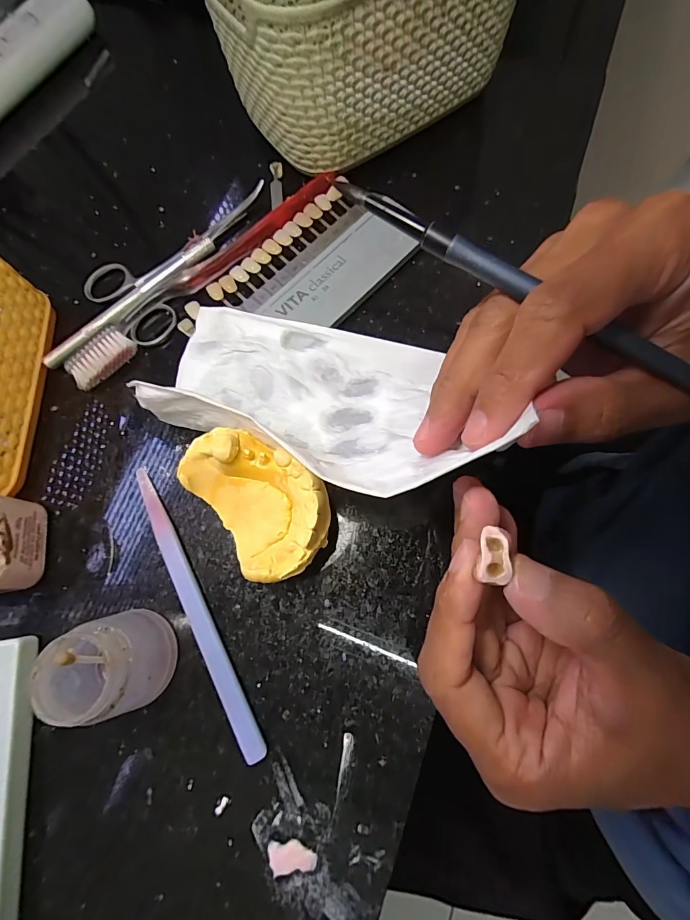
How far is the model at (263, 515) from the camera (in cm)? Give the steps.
Edge pixels: (213, 429), (306, 567)
Real span ≈ 7.4 cm
Apparent span = √((306 − 213)² + (567 − 429)²) = 166 px
Focal length ≈ 390 px
Distance from the camera = focal length × real span / apparent span = 390 × 7.4 / 166 = 17.4 cm
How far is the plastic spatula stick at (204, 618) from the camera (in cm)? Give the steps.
Edge pixels: (138, 470), (260, 761)
Real span ≈ 14.3 cm
Apparent span = √((260 − 138)² + (761 − 470)²) = 316 px
Distance from the camera = focal length × real span / apparent span = 390 × 14.3 / 316 = 17.6 cm
